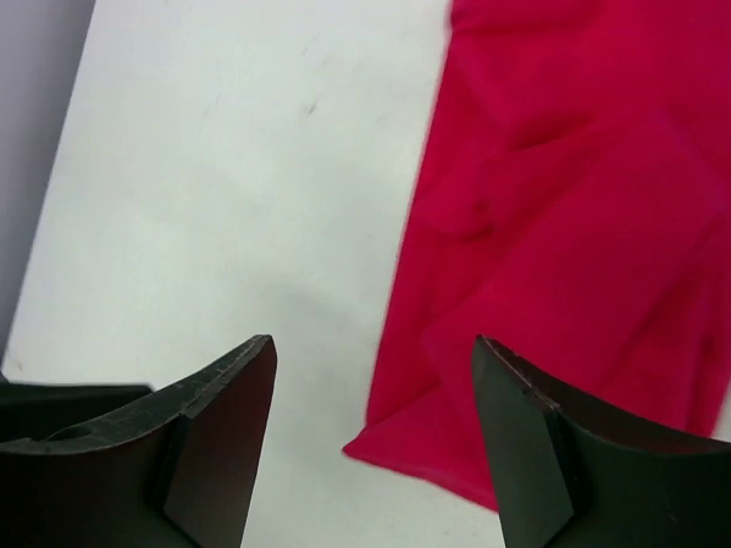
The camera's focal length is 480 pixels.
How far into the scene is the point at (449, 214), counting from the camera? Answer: Approx. 29.5cm
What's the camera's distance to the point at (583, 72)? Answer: Approx. 26.5cm
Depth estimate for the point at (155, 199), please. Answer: Approx. 44.1cm
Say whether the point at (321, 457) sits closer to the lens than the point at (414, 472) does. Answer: No
